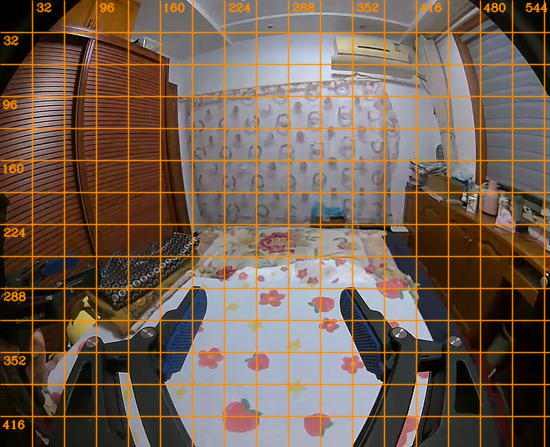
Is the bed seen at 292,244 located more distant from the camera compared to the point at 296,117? No.
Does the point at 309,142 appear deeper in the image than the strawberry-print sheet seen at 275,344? Yes.
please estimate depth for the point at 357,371 Approx. 0.25 m.
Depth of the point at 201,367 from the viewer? Approx. 0.27 m.
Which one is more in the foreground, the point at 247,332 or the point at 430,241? The point at 247,332.
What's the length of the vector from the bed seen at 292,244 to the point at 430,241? Approx. 1.21 m.
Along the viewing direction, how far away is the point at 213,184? Approx. 2.36 m.
